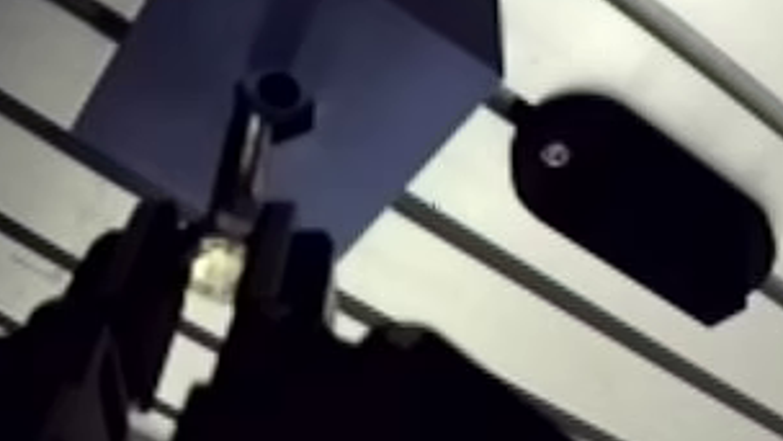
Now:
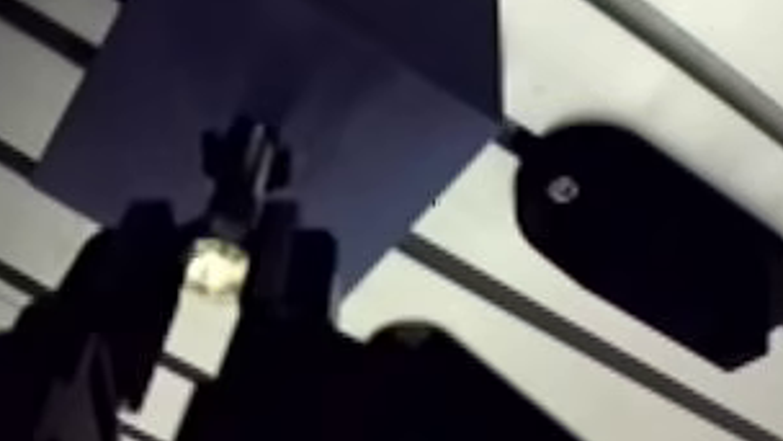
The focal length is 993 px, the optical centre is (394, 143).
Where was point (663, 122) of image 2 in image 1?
[648, 94]
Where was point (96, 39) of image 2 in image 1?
[130, 14]
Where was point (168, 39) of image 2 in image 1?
[207, 2]
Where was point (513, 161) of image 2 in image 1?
[509, 128]
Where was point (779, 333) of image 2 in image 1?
[754, 297]
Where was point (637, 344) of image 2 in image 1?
[622, 307]
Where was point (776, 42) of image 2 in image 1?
[752, 21]
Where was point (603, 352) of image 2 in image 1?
[590, 315]
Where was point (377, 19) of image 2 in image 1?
out of view
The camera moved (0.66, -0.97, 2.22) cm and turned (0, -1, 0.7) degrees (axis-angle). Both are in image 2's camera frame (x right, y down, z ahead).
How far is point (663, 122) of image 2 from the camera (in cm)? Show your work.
In image 1: (648, 94)
Lens distortion: small
With the camera's turn undone = (648, 94) rotated by (0, 1, -0.7) degrees = (666, 91)
Shift in y = 91 - 122 = -31 px
Pixels from centre = 91 - 143 = -52 px
Depth = (focal length * move down - pixels from centre * move ahead) / shift = (993 * (-0.97) - (-52) * 2.22) / (-31) = (-963.21 - (-115.44)) / (-31) = -847.77 / (-31) = 27.3 cm
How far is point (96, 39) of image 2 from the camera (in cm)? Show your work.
In image 1: (130, 14)
Lens distortion: too large to triangulate
Depth ~ 26.9 cm
